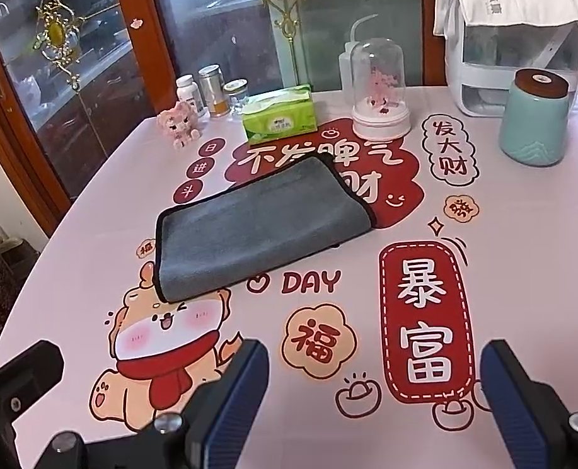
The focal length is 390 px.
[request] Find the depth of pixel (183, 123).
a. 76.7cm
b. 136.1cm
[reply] a.
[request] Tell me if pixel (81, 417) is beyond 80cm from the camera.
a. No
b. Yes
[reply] a.
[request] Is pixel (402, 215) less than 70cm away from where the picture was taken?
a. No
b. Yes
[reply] b.
